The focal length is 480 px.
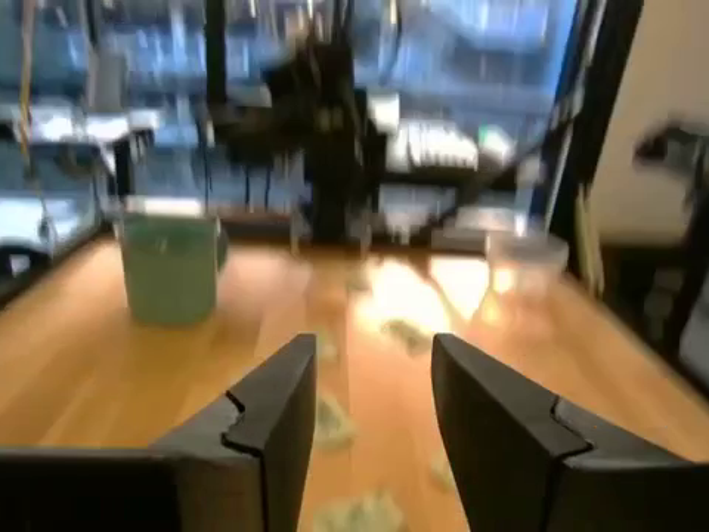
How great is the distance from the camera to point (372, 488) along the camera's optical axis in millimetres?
331

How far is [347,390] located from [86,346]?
262 mm

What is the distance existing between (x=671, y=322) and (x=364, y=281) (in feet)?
1.778

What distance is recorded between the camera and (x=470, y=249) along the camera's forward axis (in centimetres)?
77.8

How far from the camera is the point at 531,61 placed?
10.508 feet

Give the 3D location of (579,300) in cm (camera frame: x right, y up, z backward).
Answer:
(29.2, -4.5, -64.4)

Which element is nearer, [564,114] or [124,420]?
[124,420]

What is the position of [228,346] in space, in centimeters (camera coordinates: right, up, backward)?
(-12.8, -8.1, -47.5)

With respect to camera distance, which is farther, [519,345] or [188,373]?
[519,345]

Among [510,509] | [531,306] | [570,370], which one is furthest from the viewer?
[531,306]

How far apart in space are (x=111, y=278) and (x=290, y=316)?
246 millimetres

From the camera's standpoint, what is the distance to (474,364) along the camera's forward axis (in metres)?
0.087

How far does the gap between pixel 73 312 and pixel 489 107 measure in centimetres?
322.2

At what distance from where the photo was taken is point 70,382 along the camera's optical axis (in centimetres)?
40.0

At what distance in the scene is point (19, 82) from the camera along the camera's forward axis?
2.861 meters

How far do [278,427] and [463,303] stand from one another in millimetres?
562

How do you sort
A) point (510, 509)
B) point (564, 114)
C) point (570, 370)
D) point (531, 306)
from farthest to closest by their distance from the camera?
point (564, 114), point (531, 306), point (570, 370), point (510, 509)

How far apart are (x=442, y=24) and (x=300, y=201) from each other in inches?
110.97

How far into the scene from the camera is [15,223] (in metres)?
2.834

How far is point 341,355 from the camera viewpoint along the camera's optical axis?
48.0cm

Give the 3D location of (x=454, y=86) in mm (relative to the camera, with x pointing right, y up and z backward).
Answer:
(652, 1186, -3221)

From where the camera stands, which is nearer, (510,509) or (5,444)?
(510,509)

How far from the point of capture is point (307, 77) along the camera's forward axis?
22.63 inches
